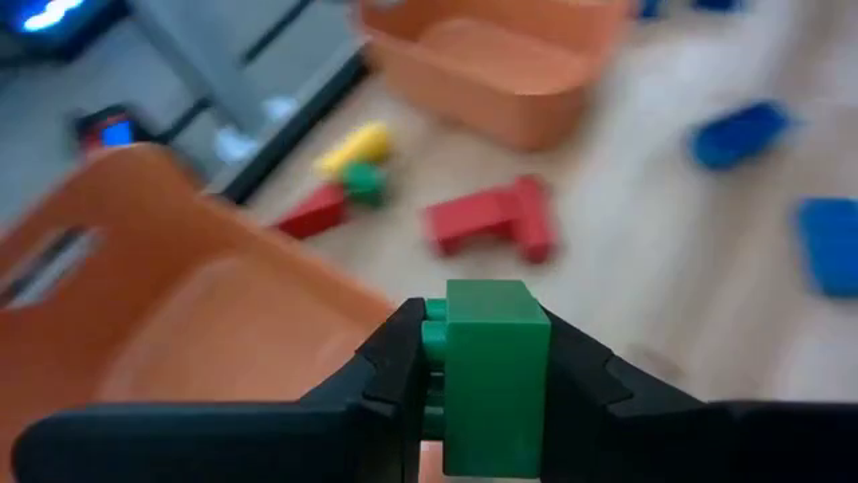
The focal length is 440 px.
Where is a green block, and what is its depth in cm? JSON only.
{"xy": [499, 326], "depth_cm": 8.1}
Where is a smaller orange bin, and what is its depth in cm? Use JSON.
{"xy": [492, 61], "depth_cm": 41.5}
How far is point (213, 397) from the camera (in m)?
0.306
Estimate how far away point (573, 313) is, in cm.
29.9
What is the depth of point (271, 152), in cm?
39.1
